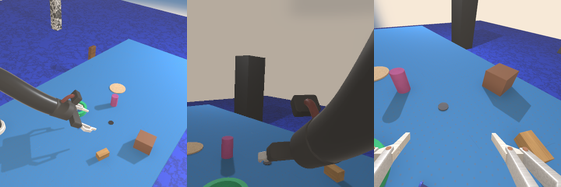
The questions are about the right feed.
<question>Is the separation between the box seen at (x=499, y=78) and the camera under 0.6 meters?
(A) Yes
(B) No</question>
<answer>A</answer>
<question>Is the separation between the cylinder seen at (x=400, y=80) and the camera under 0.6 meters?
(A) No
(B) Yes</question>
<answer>B</answer>
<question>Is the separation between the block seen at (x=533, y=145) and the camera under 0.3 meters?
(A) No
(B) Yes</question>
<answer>B</answer>
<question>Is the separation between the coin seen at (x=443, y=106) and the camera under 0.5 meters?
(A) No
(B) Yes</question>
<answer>B</answer>
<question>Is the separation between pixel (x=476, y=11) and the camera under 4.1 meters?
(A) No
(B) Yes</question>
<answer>B</answer>
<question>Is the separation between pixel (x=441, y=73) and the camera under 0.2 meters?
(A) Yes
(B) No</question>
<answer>B</answer>
